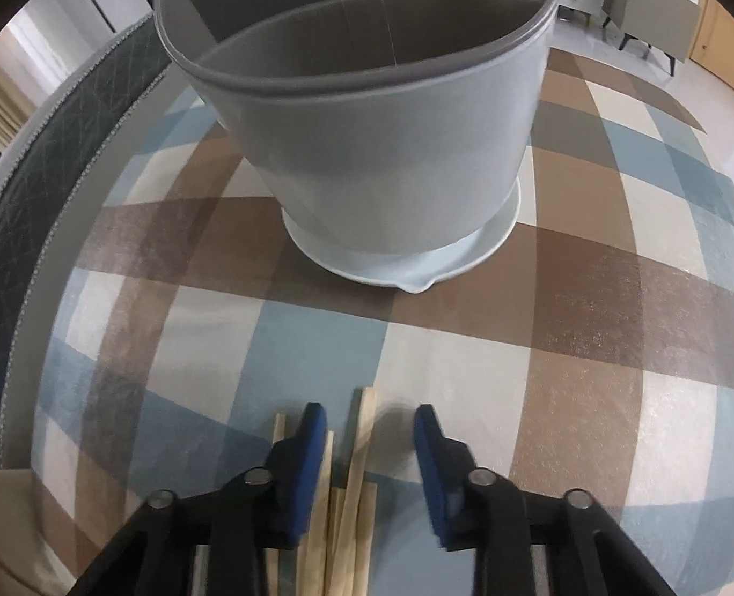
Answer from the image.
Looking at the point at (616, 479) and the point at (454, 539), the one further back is the point at (616, 479).
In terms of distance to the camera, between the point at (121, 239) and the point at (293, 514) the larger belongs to the point at (121, 239).
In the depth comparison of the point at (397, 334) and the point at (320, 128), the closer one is the point at (320, 128).
